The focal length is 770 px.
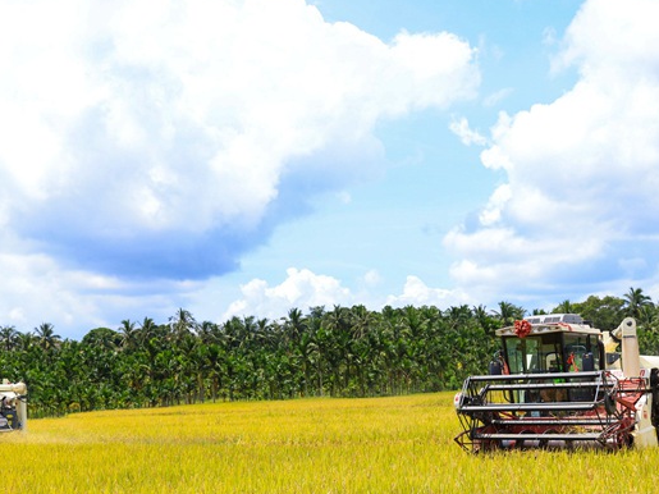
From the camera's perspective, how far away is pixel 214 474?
32.9 feet

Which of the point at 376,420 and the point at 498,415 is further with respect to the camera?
the point at 376,420

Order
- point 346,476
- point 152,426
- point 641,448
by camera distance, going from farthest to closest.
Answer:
1. point 152,426
2. point 641,448
3. point 346,476

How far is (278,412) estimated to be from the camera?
4127 cm

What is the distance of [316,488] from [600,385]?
641 cm

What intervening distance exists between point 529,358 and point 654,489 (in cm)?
901

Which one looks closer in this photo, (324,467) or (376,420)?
(324,467)

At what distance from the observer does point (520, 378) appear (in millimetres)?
12742

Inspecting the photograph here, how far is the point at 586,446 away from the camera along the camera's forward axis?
41.0 ft

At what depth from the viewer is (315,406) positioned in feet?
168

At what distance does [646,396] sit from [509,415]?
2900mm

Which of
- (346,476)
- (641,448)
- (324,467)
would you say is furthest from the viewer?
(641,448)

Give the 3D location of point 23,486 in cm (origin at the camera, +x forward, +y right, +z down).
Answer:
(941, -380, 299)

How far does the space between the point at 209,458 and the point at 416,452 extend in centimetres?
367

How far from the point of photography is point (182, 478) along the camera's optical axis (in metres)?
9.95

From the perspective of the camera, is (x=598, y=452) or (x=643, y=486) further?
(x=598, y=452)

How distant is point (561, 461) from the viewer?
9.74m

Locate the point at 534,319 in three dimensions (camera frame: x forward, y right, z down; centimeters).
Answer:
(1624, 427, 152)

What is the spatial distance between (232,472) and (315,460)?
1.92m

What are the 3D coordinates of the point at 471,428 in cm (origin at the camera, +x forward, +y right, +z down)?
(1306, 240, 307)

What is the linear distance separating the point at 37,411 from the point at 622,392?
75.4 metres

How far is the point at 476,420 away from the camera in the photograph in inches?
512

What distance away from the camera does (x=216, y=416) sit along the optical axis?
39.5m
